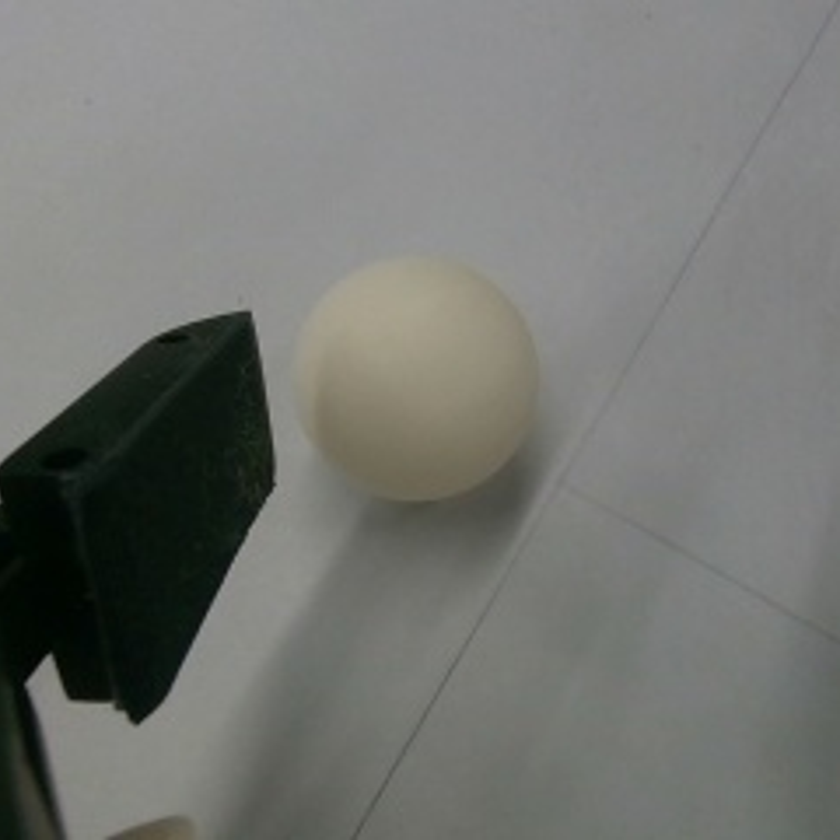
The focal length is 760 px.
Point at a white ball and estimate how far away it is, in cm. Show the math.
Position in the image: (418, 376)
Edges: (391, 262), (446, 497)
Apparent size = √((446 − 391)² + (497 − 262)²) = 241 px
True size ≈ 3.7 cm
Depth = focal length × true size / apparent size = 760 × 3.7 / 241 = 11.7 cm
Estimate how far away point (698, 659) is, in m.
0.130
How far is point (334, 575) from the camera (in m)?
0.129
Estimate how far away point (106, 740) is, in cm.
11.3
